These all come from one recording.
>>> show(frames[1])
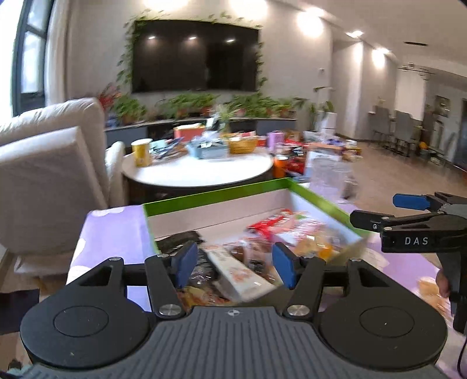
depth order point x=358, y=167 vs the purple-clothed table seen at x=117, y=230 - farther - Point x=358, y=167.
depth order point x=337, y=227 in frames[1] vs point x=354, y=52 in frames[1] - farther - Point x=354, y=52 in frames[1].
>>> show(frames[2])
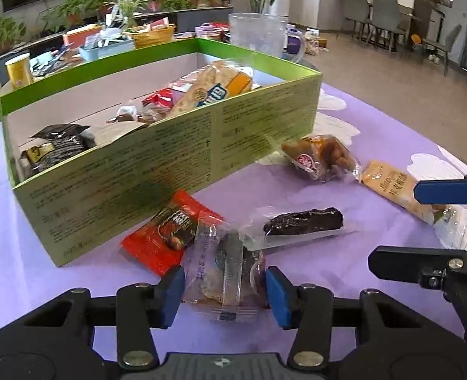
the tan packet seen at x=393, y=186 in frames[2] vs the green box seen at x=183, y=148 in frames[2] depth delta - 0.04 m.
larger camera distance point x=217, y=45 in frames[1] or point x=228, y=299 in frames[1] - Point x=217, y=45 in frames[1].
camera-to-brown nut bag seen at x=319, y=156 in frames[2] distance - 0.22 m.
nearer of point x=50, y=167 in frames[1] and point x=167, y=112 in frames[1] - Point x=50, y=167 in frames[1].
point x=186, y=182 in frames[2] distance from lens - 0.21 m.
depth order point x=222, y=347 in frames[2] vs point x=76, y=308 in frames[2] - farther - Point x=222, y=347 in frames[2].
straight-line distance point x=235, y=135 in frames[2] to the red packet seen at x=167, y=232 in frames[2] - 0.09 m.
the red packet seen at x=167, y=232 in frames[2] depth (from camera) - 0.17 m.
